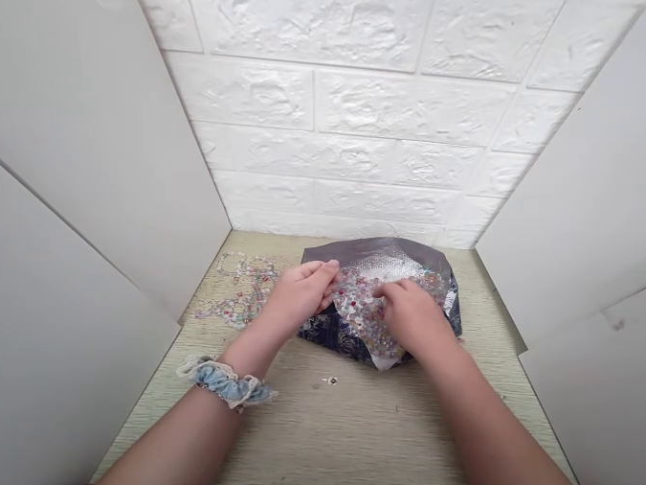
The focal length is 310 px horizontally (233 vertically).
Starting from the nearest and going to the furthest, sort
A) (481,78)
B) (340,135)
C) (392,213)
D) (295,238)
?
(481,78), (340,135), (392,213), (295,238)

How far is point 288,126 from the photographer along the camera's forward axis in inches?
14.37

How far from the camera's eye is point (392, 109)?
332mm

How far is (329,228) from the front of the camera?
49.2cm

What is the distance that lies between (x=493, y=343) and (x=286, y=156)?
393 millimetres

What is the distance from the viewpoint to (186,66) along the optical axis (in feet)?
1.098

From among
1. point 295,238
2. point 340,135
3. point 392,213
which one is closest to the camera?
point 340,135

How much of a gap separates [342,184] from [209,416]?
35.6cm

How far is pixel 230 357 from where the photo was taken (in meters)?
0.236

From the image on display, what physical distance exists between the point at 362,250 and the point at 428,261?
0.329 ft

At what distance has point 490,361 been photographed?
0.317 m

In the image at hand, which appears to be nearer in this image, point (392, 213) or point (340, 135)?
point (340, 135)

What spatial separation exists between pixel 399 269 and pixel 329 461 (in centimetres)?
29.4

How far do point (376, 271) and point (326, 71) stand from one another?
0.297 m

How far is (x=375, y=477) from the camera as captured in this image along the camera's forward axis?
0.739 ft

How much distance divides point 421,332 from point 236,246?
0.321 m

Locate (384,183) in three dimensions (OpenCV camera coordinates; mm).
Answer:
(82, -101, 410)

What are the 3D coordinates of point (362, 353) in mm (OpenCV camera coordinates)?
(41, 152, 300)

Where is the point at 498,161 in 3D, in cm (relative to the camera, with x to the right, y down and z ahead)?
(20.9, -12.6, 36.1)

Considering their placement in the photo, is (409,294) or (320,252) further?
(320,252)

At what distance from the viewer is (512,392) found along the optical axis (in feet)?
0.941

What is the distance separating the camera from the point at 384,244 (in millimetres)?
420

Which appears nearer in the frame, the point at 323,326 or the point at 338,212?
the point at 323,326
